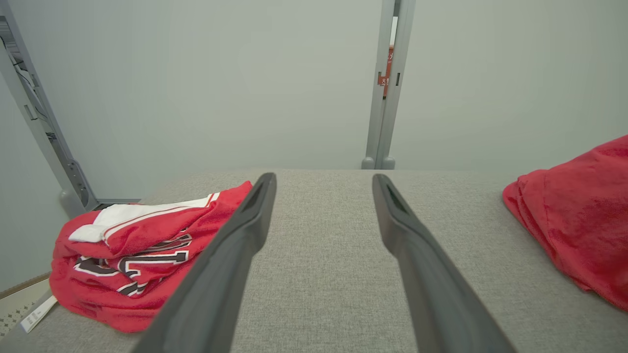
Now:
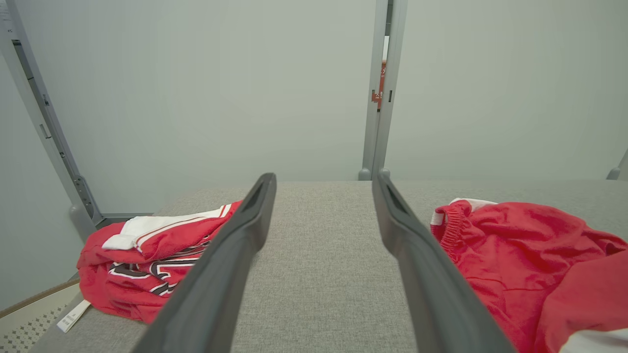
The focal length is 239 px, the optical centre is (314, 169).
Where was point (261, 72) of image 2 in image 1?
[259, 51]
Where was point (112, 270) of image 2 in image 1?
[76, 266]
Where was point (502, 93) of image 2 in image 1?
[519, 79]
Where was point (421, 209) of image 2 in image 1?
[429, 202]
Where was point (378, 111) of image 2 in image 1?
[383, 98]
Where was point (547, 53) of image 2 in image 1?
[570, 35]
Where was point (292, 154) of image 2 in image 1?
[292, 140]
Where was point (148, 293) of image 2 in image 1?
[115, 293]
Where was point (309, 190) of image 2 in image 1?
[307, 179]
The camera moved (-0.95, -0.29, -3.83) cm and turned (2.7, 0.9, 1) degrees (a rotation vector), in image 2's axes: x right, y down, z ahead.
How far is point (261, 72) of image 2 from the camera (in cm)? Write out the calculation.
Same point in image 1: (259, 51)
Lens distortion: small
With the camera's turn undone = (259, 51) rotated by (-2.7, -0.9, -1) degrees = (254, 65)
Parallax in x = 254 - 261 = -7 px, too small to triangulate
Depth ~ 66.7 cm
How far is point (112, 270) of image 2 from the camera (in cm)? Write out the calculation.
Same point in image 1: (76, 266)
Lens distortion: too large to triangulate
Depth ~ 23.3 cm
